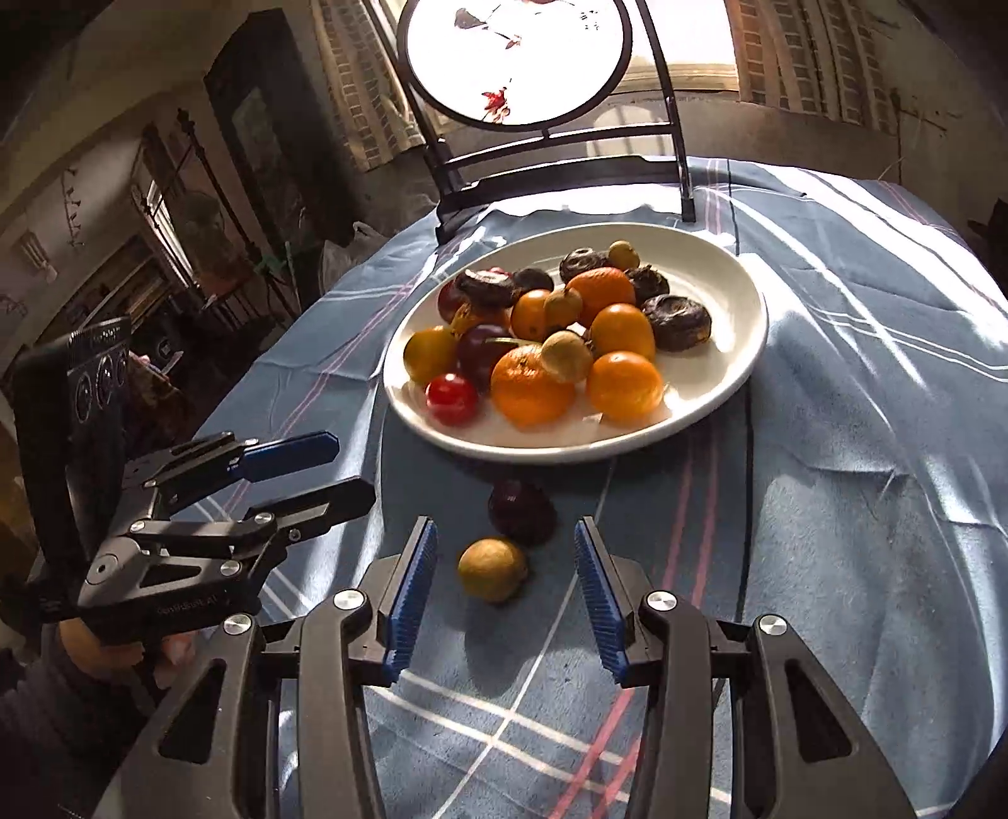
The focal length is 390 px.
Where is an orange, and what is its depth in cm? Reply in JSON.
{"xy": [526, 394], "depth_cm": 19.6}
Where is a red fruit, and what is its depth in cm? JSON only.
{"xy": [453, 399], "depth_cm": 21.5}
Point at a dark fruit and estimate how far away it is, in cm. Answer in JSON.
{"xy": [520, 507], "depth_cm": 16.8}
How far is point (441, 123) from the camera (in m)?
1.045
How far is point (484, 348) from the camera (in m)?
0.223
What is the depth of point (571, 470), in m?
0.195
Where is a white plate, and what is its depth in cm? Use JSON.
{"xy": [701, 377], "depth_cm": 19.6}
